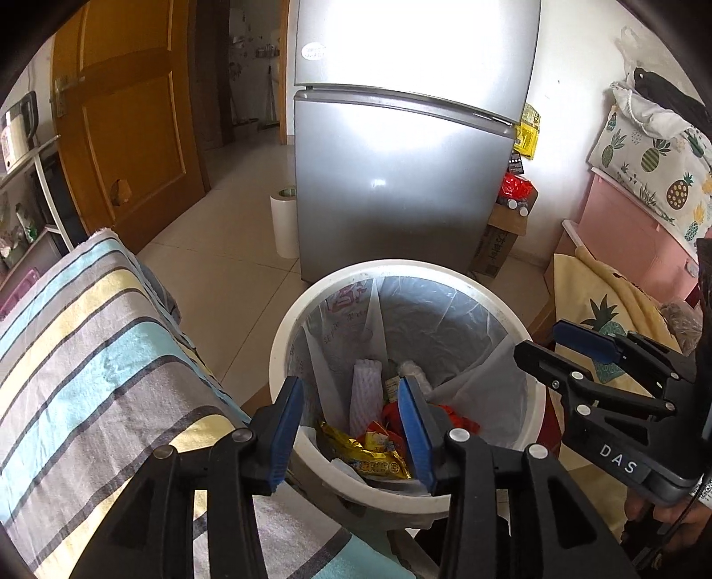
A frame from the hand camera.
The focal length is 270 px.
From the lens, the white round bin at (x=285, y=339) is about 22 cm away.
Of the paper roll at (x=285, y=222) and the silver fridge at (x=400, y=177), the more distant from the viewpoint is the paper roll.
The 3D distance between the silver fridge at (x=400, y=177) and the white round bin at (x=285, y=339) comes to 47 cm.
Of the two, the yellow snack wrapper at (x=374, y=459) and the point at (x=143, y=314), the one nearest the camera is the point at (x=143, y=314).
